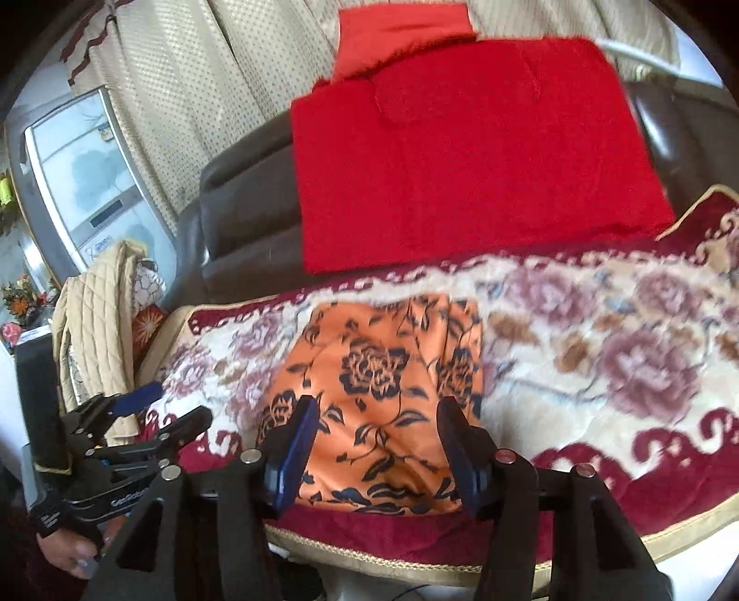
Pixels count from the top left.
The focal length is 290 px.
Taking depth into account, what's the distance between the point at [454, 546] and the point at [448, 553], in millimeters?
Answer: 9 millimeters
I'm trying to tell which is farther from the camera, the point at [448, 553] or the point at [365, 279].
Answer: Probably the point at [365, 279].
the depth at the point at [454, 546], in millimeters?
Answer: Approximately 191 millimeters.
Compute the depth of the point at [198, 208] in camera coordinates. Use millimeters.
Answer: The point at [198, 208] sits about 902 millimeters away.
